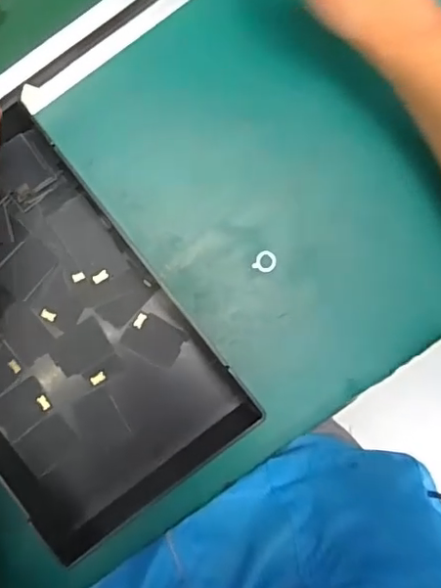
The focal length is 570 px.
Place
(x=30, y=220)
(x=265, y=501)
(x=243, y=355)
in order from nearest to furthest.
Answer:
(x=30, y=220) < (x=243, y=355) < (x=265, y=501)

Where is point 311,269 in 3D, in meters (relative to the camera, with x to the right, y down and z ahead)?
(0.059, -0.017, 0.418)

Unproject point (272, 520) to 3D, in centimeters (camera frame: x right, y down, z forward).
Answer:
(3.6, 17.9, 46.8)

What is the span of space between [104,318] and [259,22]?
0.23 m

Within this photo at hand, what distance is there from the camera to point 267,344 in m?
0.42

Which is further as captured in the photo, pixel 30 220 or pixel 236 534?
pixel 236 534

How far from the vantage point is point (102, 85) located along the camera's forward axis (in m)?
0.40

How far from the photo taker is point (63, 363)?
38.9 cm

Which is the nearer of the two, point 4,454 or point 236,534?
point 4,454

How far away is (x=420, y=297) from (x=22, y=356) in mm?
276

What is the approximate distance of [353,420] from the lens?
67.2 cm

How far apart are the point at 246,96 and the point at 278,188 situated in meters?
0.07

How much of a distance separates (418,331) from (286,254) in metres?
0.10

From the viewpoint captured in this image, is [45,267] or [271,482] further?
[271,482]

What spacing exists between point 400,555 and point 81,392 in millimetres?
262

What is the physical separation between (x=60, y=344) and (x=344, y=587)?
0.888 feet

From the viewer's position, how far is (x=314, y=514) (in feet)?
1.56

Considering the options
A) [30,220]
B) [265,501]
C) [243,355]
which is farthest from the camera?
[265,501]

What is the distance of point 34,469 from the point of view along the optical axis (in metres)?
0.39

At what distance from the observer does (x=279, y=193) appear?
1.359ft

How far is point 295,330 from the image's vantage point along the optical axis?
1.380 feet

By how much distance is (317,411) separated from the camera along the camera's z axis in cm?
42.5

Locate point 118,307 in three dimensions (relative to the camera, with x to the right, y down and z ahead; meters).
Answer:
(-0.073, 0.010, 0.393)
